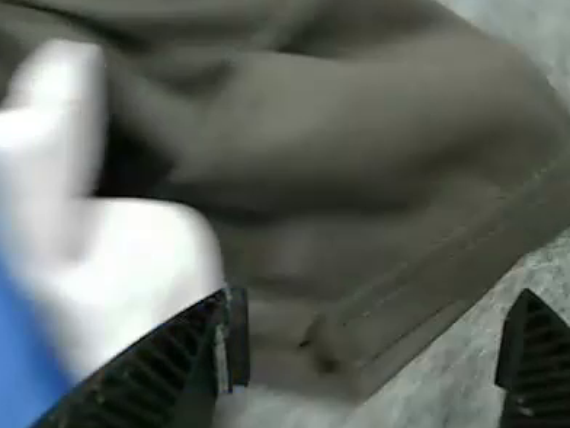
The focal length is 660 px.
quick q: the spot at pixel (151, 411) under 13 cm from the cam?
Yes
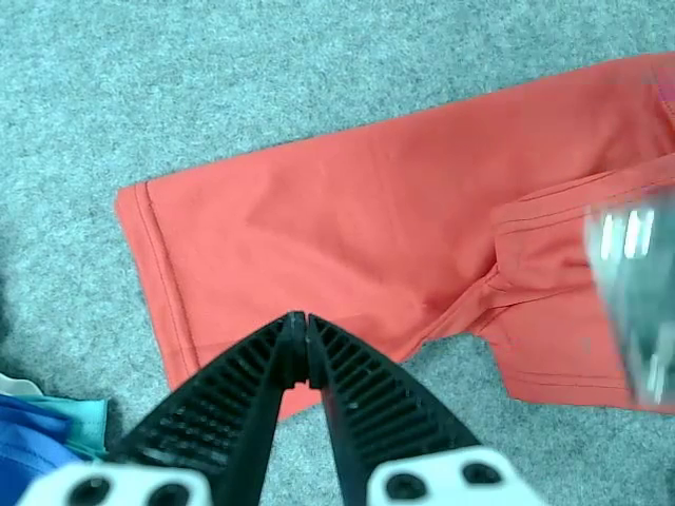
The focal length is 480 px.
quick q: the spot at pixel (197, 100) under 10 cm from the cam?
No
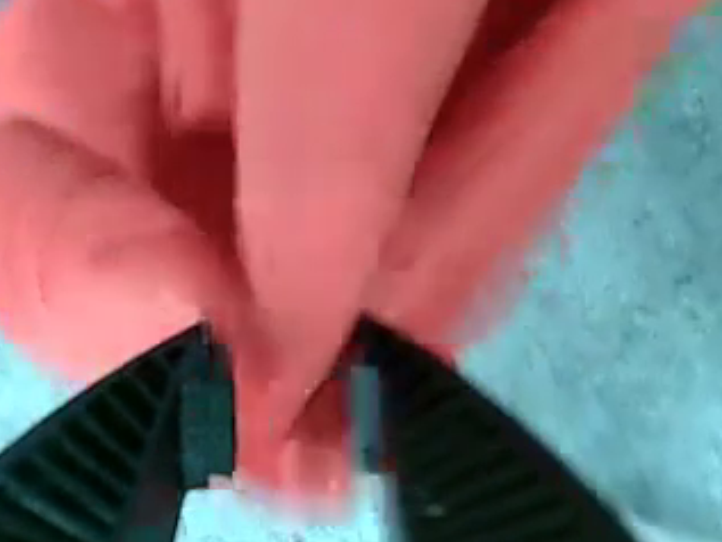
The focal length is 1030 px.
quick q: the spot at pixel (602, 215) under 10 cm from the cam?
No
